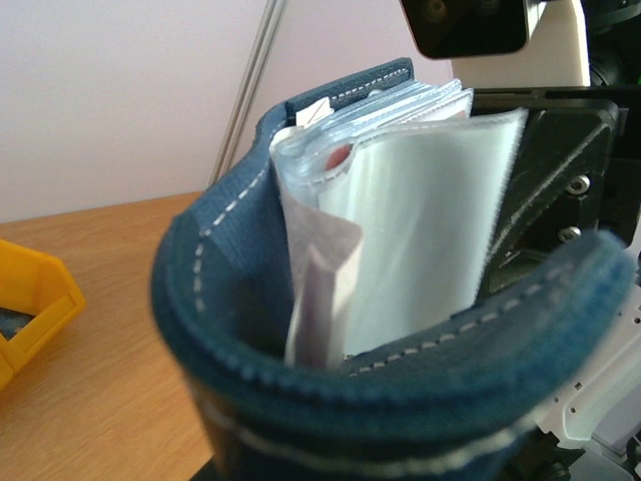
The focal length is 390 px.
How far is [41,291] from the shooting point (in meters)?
0.47

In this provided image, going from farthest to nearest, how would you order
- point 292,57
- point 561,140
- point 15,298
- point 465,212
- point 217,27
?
point 292,57 → point 217,27 → point 15,298 → point 561,140 → point 465,212

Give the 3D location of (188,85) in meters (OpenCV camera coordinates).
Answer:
(-0.249, -0.294, 0.756)

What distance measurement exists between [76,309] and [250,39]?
63.5cm

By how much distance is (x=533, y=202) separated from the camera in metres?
0.12

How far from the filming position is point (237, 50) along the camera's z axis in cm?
81.1

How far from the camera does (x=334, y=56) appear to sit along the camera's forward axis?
31.21 inches

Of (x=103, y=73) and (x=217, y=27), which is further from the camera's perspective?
(x=217, y=27)

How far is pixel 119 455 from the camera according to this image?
383mm

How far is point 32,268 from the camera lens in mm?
459

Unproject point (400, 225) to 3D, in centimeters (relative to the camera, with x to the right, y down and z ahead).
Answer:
(1.9, -0.3, 8.9)

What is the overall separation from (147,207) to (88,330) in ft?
1.17

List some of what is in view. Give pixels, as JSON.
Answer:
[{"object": "wallet", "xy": [401, 381]}]

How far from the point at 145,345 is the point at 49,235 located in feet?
0.86

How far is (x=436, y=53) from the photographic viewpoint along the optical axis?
0.15 metres

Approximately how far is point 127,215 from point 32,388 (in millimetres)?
396

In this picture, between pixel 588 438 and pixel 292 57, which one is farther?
pixel 292 57

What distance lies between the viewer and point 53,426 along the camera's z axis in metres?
0.38
